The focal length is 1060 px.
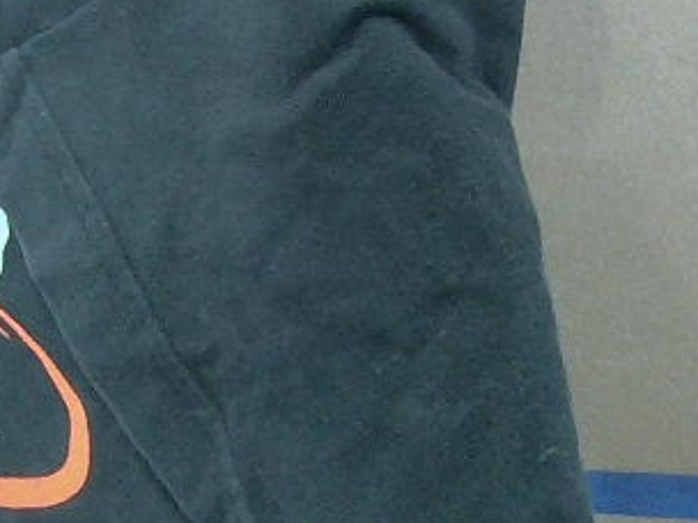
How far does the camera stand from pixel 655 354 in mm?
245

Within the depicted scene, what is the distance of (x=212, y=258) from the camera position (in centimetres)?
26.4

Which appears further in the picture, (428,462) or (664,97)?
(664,97)

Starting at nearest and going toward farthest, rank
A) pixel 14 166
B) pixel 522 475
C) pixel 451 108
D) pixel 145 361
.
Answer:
pixel 522 475 → pixel 451 108 → pixel 145 361 → pixel 14 166

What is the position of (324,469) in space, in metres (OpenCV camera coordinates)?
(-0.005, 0.047, 0.238)

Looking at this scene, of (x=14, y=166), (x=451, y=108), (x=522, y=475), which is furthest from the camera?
(x=14, y=166)

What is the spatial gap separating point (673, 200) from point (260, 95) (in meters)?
0.103

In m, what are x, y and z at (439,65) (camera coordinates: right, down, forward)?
(0.021, -0.045, 0.248)

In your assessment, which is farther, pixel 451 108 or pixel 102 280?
pixel 102 280

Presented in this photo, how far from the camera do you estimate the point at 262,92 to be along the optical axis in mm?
267

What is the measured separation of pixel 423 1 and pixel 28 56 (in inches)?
4.67

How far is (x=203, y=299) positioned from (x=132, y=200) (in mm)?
36

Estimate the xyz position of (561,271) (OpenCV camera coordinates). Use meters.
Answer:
(0.051, 0.003, 0.255)

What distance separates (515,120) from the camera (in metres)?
0.264

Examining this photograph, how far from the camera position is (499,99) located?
0.258 m

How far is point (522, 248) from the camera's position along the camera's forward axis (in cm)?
23.1

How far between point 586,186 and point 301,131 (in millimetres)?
70

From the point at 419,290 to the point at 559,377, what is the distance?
1.41 inches

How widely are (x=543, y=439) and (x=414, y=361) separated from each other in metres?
0.033

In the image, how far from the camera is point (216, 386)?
25.6 cm

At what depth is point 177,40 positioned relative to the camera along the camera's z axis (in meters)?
0.284

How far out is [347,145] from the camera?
9.87 inches

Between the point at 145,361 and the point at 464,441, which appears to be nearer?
the point at 464,441
